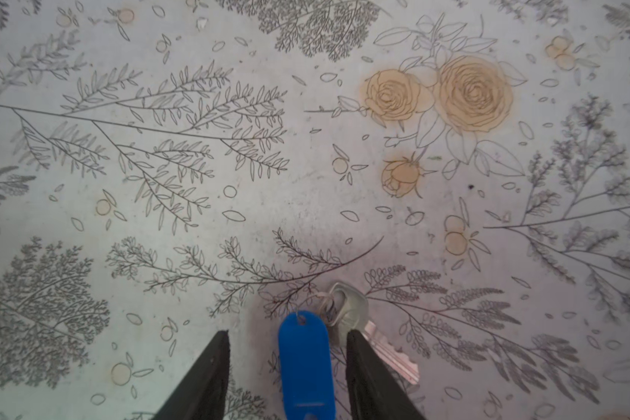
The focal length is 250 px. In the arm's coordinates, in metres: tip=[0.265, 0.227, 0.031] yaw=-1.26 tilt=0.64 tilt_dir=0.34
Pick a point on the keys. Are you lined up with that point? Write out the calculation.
Keys: pixel (305, 369)
Spot straight below the gripper: (286, 332)
Gap right in the picture ≈ 0.007 m
Gap up in the picture ≈ -0.013 m
Picture right, in the arm's axes = (cos(yaw), sin(yaw)) = (cos(-1.26), sin(-1.26)) = (0.306, -0.952)
Picture up, in the arm's axes = (-sin(yaw), cos(yaw)) = (0.952, 0.306)
Move = gap right × picture right + gap up × picture up = 0.007 × (0.306, -0.952) + (-0.013) × (0.952, 0.306) = (-0.010, -0.011) m
New position = tip + move = (0.265, 0.227) + (-0.010, -0.011) = (0.255, 0.216) m
Length of the move = √((-0.010)² + (-0.011)²) = 0.015 m
Lined up (within 0.02 m)? 0.015 < 0.02, so yes
